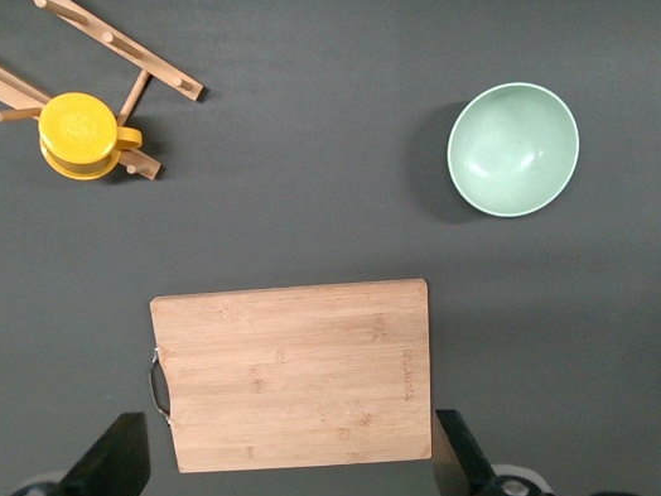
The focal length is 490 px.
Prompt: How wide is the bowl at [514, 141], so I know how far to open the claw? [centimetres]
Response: 13.1 cm

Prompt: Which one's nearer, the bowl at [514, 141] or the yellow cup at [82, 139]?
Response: The yellow cup

